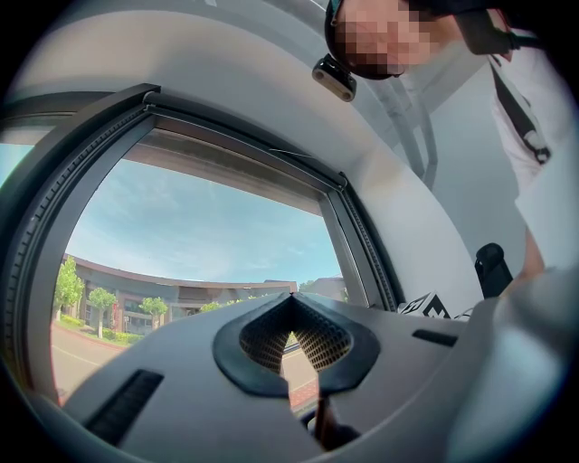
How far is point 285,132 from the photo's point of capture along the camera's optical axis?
0.46m

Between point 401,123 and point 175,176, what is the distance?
40.08 inches

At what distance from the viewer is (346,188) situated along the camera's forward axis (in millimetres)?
619

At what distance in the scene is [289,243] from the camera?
0.53m

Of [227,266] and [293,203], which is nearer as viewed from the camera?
[227,266]

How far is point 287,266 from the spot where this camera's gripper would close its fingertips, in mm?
386

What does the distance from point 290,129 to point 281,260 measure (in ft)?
1.64

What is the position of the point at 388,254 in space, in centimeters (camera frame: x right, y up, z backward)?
(36.8, -8.5, -45.0)

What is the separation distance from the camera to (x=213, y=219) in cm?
40.6

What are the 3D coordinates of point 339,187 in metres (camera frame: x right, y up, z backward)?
(0.225, 0.207, -0.598)

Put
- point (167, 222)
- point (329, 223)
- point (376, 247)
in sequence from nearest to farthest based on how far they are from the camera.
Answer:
point (167, 222), point (376, 247), point (329, 223)

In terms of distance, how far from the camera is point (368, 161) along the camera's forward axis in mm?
552

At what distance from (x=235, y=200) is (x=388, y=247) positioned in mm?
594

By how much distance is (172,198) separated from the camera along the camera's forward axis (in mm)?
342

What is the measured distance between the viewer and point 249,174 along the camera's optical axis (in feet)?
1.67

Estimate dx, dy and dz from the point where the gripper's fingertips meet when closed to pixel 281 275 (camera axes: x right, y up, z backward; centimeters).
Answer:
(-4.1, -9.9, -35.5)

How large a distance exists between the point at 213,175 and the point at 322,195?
1.673ft

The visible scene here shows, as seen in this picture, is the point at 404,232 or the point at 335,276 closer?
the point at 404,232

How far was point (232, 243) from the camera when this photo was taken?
41.6 cm

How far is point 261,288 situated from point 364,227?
448 millimetres

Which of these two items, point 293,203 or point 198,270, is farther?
point 293,203

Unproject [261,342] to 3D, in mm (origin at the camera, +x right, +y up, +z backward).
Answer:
(-19, -69, -71)

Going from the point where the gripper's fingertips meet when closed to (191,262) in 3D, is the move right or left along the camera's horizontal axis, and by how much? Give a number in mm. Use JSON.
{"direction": "left", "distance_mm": 289}

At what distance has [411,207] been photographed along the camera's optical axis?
397 mm

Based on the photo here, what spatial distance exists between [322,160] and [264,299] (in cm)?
65.4

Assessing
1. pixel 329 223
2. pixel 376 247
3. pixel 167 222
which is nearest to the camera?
pixel 167 222

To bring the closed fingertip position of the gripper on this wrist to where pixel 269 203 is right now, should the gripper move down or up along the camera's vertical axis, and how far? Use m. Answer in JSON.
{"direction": "up", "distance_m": 0.170}
